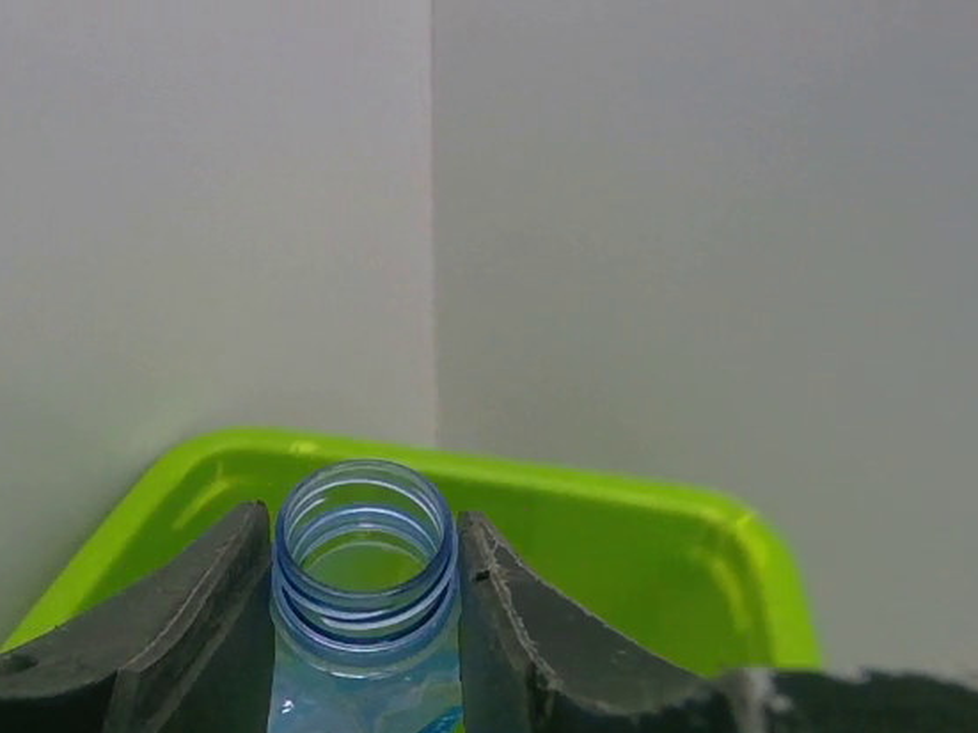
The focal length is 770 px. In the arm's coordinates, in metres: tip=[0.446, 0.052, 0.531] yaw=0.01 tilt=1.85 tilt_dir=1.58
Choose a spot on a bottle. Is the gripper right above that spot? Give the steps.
Bottle: at (366, 700)
Spot straight below the gripper: (365, 522)
Error right in the image ≈ 0.001 m
Error up in the image ≈ -0.022 m
Image right, in the arm's axes = (cos(yaw), sin(yaw)) = (cos(0.01), sin(0.01)) = (1.000, 0.010)
Image up, in the arm's axes = (-sin(yaw), cos(yaw)) = (-0.010, 1.000)
Move = error right × image right + error up × image up = 0.001 × (1.000, 0.010) + (-0.022) × (-0.010, 1.000) = (0.001, -0.022) m
Goal = tip + move = (0.446, 0.052) + (0.001, -0.022) = (0.447, 0.030) m
Length of the move = √(0.001² + (-0.022)²) = 0.022 m
Lined up (within 0.02 m)? 0.022 ≥ 0.02, so no
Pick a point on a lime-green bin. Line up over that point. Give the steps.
Lime-green bin: at (648, 549)
Spot straight below the gripper: (365, 522)
Error right in the image ≈ 0.127 m
Error up in the image ≈ 0.154 m (measured parallel to the ground, though from here the point appears below the landing spot)
Image right, in the arm's axes = (cos(yaw), sin(yaw)) = (cos(0.01), sin(0.01)) = (1.000, 0.010)
Image up, in the arm's axes = (-sin(yaw), cos(yaw)) = (-0.010, 1.000)
Move = error right × image right + error up × image up = 0.127 × (1.000, 0.010) + 0.154 × (-0.010, 1.000) = (0.125, 0.155) m
Goal = tip + move = (0.446, 0.052) + (0.125, 0.155) = (0.571, 0.207) m
Length of the move = √(0.125² + 0.155²) = 0.199 m
Already lined up (within 0.02 m)? 0.199 ≥ 0.02, so no
